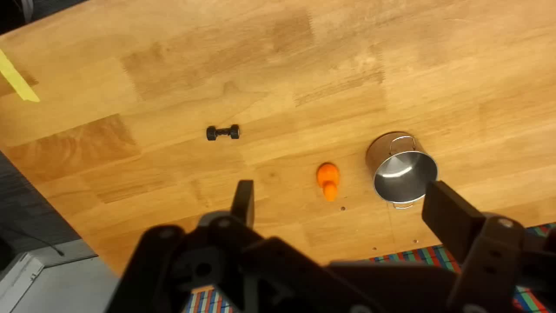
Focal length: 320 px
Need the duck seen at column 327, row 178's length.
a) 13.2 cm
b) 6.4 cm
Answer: b
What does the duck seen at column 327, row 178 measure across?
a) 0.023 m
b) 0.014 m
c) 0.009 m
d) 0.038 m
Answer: d
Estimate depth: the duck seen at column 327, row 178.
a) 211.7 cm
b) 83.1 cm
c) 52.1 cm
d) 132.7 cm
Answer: c
